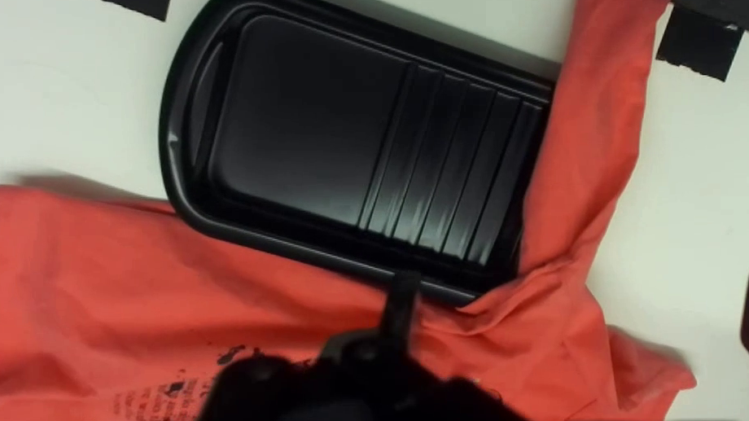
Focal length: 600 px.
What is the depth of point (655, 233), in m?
0.415
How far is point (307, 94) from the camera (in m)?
0.375
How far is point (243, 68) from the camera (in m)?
0.369
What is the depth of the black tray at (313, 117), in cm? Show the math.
Actual span ~ 15.3 cm
Opposite edges: (315, 264), (384, 23)
Span in pixels = sqrt((384 - 315)**2 + (264 - 23)**2) = 251 px
Distance = focal length * actual span / span in pixels = 600 * 15.3 / 251 = 36.6 cm
